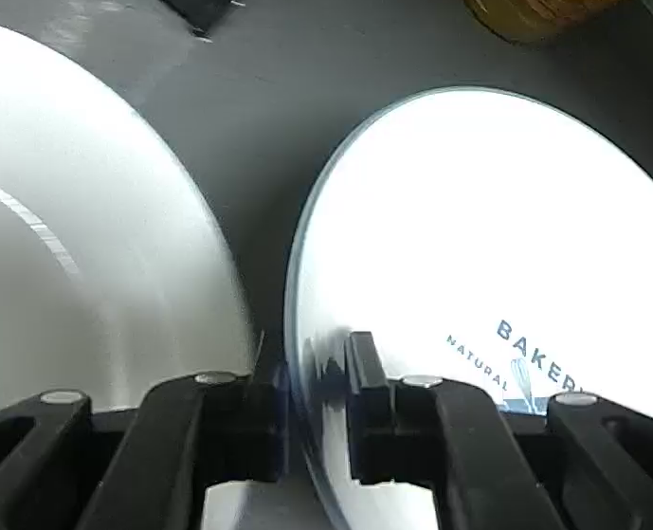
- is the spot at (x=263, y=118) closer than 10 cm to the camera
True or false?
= false
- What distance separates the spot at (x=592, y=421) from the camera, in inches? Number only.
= 3.7
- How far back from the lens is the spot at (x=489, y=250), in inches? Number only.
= 8.1
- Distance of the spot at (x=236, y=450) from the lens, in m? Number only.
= 0.107
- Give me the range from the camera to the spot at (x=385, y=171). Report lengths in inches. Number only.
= 7.2
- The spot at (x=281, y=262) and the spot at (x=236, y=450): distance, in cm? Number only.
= 16.5
